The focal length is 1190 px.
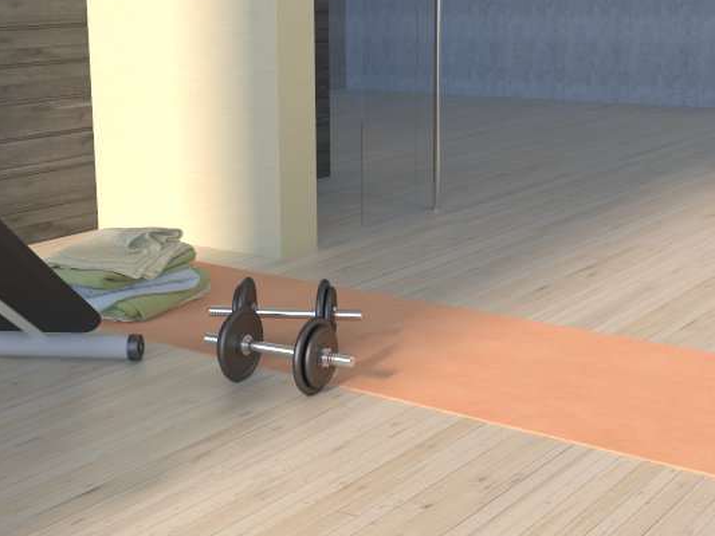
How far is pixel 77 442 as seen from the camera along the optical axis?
2.37 meters

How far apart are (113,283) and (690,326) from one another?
1.53 m

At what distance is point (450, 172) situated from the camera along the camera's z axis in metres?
5.66

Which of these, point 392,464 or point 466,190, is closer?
point 392,464

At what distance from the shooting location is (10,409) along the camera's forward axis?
255 cm

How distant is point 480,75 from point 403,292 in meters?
6.08

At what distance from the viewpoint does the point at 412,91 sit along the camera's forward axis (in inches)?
177

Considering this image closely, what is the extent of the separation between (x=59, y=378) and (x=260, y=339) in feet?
1.57

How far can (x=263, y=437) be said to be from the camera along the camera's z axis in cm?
240

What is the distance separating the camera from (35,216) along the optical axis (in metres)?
4.16

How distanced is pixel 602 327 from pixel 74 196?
207cm

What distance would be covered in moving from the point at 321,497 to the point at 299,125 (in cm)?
200

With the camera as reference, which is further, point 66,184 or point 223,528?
point 66,184

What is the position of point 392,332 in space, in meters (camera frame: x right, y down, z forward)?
(0.09, 0.17, 3.10)

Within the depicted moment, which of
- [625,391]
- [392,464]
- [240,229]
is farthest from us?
[240,229]

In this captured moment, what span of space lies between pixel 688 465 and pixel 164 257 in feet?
5.18

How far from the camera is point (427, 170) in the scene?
4.65 metres

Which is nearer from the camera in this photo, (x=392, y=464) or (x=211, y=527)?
(x=211, y=527)

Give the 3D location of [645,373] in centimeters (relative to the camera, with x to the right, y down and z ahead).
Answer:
(66, 24, 278)

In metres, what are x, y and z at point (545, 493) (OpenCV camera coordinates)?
(0.33, 0.40, 2.14)

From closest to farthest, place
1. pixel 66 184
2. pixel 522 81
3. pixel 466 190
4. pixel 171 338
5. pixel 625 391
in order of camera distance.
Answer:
pixel 625 391, pixel 171 338, pixel 66 184, pixel 466 190, pixel 522 81

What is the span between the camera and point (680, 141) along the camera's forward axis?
664cm

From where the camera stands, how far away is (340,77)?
4.92m
